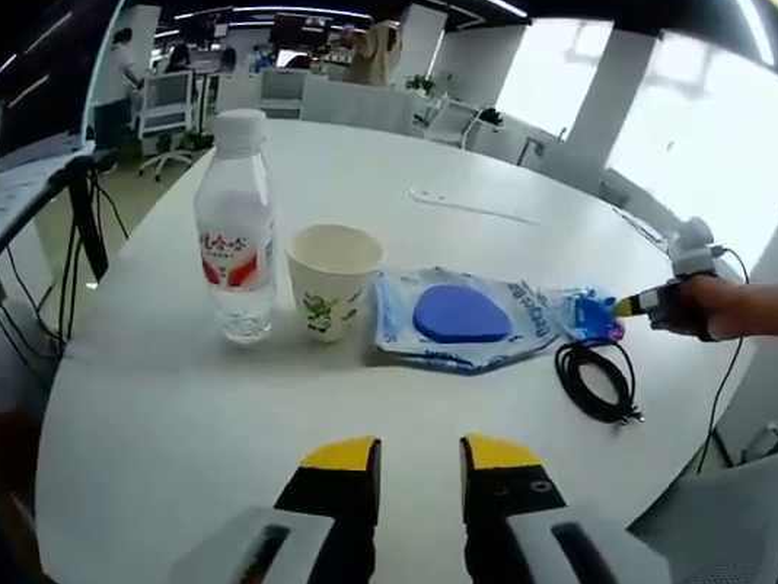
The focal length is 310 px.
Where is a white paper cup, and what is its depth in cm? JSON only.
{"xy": [332, 257], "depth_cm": 24.7}
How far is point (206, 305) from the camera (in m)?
0.24
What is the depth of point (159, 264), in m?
0.25
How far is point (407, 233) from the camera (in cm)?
43.7
